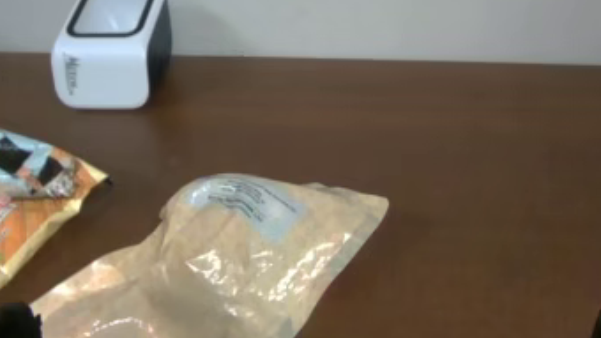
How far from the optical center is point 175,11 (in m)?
0.62

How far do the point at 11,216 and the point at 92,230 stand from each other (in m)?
0.05

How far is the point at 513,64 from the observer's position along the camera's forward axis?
595mm

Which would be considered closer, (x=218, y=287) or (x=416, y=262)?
(x=218, y=287)

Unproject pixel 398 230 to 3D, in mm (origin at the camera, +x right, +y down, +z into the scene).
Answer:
(65, 40, 383)

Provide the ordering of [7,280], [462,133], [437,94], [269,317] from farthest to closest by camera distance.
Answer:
1. [437,94]
2. [462,133]
3. [7,280]
4. [269,317]

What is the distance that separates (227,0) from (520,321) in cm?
43.5

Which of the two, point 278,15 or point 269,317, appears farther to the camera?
point 278,15

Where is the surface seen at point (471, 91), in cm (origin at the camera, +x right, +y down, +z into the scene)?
(16.5, -7.6, 54.7)

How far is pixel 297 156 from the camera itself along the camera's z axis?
1.517 ft

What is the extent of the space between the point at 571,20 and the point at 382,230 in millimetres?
342

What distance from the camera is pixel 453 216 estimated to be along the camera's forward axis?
1.289 feet

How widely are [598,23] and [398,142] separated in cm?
26.7

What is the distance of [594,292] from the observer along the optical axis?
0.33 m

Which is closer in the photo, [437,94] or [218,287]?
[218,287]

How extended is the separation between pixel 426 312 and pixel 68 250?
23.0 cm

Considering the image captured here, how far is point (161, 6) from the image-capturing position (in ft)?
1.84

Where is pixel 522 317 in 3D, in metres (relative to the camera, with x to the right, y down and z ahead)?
(0.122, 0.081, 0.320)

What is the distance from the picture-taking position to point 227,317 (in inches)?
10.93

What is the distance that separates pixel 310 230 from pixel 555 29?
397 millimetres

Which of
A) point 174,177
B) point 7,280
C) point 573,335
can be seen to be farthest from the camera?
point 174,177

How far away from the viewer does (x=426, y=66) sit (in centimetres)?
59.8

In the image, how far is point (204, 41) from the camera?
0.63m
